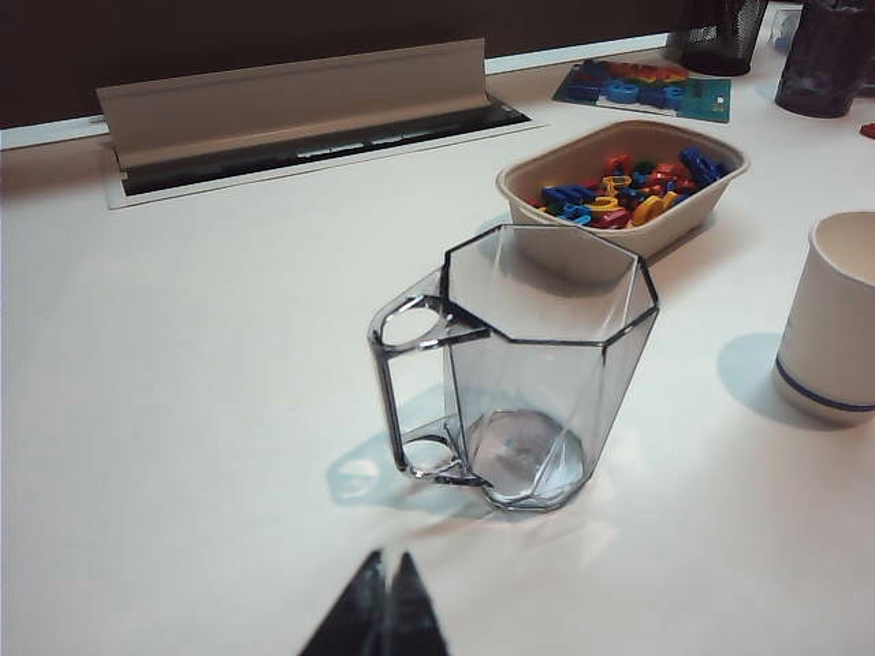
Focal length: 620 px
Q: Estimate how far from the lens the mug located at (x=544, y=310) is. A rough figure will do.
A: about 27 cm
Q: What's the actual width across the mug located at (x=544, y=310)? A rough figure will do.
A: about 10 cm
